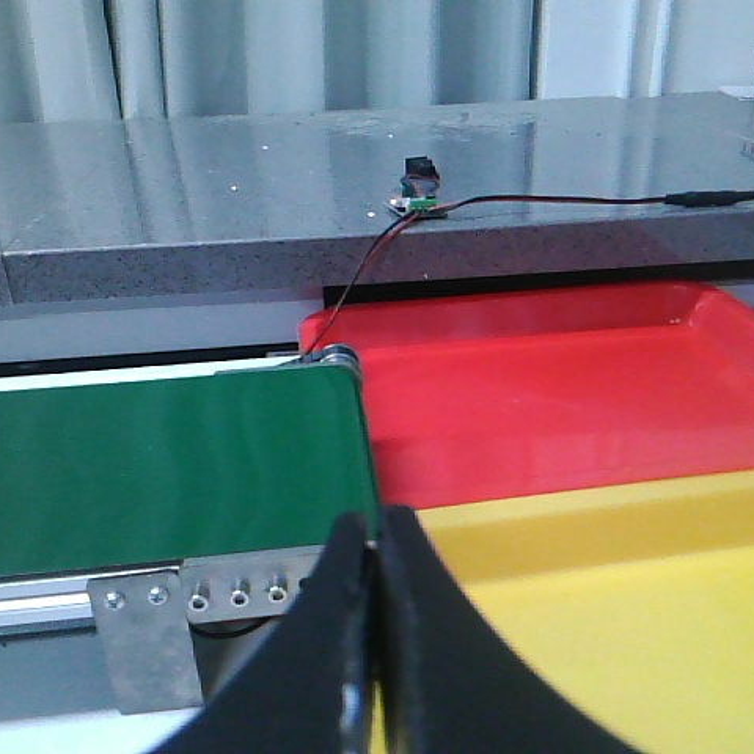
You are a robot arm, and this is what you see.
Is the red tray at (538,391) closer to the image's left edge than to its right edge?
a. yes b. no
b.
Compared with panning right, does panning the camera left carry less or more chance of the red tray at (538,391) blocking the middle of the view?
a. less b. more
a.
